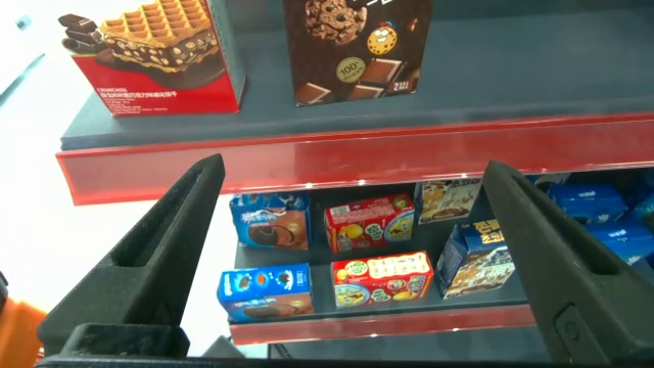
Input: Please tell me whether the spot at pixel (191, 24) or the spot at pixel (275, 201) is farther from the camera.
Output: the spot at pixel (275, 201)
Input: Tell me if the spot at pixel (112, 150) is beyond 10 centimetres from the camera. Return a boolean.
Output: true
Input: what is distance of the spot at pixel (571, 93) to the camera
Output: 23.8 centimetres
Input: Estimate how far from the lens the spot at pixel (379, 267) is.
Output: 45.6 centimetres
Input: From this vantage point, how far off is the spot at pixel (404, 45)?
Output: 20.8 centimetres
